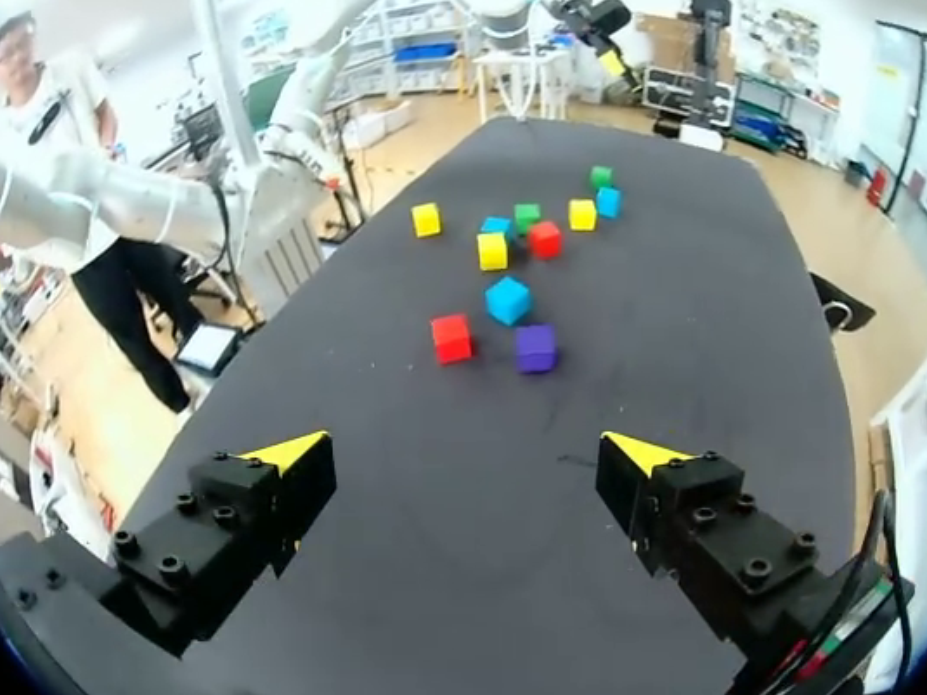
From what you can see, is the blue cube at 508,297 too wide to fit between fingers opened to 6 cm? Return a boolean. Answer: False
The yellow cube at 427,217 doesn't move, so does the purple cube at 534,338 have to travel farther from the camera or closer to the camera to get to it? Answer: Farther.
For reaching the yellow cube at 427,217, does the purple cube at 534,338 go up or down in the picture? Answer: Up.
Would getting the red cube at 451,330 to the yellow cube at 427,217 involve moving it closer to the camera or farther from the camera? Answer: Farther.
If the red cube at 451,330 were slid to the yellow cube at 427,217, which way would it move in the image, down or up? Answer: Up.
